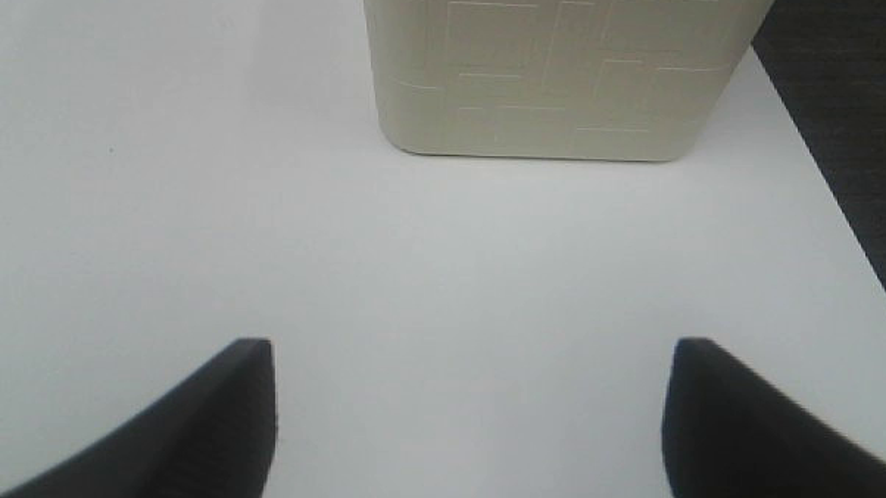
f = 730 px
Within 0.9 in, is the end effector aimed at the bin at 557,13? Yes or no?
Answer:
no
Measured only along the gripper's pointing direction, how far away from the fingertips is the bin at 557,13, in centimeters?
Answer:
23.7 cm
